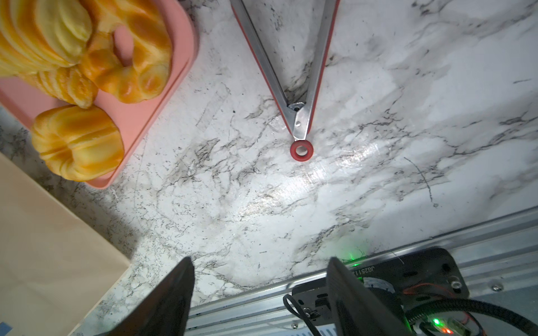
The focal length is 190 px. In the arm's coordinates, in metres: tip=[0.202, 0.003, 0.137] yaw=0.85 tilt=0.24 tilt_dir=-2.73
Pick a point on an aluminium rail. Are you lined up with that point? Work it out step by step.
Aluminium rail: pixel (436, 241)
Spot straight below the gripper: (284, 165)
Offset right in the image ~ 0.173 m
Offset up in the image ~ -0.071 m
Image right, in the arm's axes = (cos(yaw), sin(yaw)) = (cos(0.85), sin(0.85)) = (0.660, 0.751)
Image up, in the arm's axes = (-sin(yaw), cos(yaw)) = (-0.751, 0.660)
Move = offset right * image right + offset up * image up = 0.173 * (0.660, 0.751) + (-0.071) * (-0.751, 0.660) = (0.168, 0.083) m
Goal = tip + move = (0.202, 0.003) + (0.168, 0.083) = (0.370, 0.086) m
Distance to move = sqrt(0.168**2 + 0.083**2) = 0.187 m
Lined up (within 0.02 m)? 0.187 >= 0.02, so no
